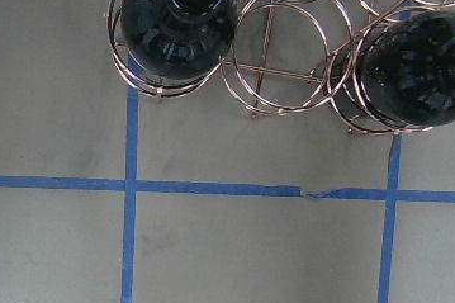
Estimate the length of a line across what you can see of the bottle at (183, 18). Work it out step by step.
True size ≈ 6.7 cm
Edge pixels: (122, 29), (235, 9)
Size in pixels = √((235 - 122)² + (29 - 9)²) = 115 px
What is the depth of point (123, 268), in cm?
53.2
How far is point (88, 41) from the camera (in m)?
0.51
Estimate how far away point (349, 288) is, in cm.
54.7
